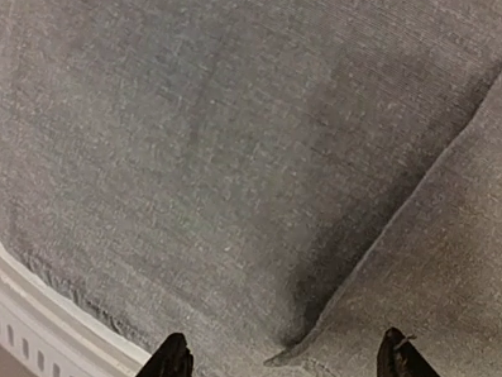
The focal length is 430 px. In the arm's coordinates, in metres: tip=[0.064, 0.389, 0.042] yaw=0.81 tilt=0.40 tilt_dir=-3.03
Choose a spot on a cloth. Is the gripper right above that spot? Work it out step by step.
Cloth: pixel (288, 94)
Spot straight below the gripper: (309, 298)
Gap right in the picture: about -0.006 m
Gap up in the picture: about 0.057 m
Picture right, in the arm's axes = (cos(yaw), sin(yaw)) = (cos(0.81), sin(0.81)) = (0.689, 0.724)
Picture up, in the arm's axes = (-sin(yaw), cos(yaw)) = (-0.724, 0.689)
Move = gap right * picture right + gap up * picture up = -0.006 * (0.689, 0.724) + 0.057 * (-0.724, 0.689) = (-0.045, 0.035) m
Target = tip + move = (0.064, 0.389) + (-0.045, 0.035) = (0.019, 0.424) m
Distance to move = sqrt((-0.045)^2 + 0.035^2) = 0.057 m
Lined up (within 0.02 m)? 0.057 >= 0.02, so no
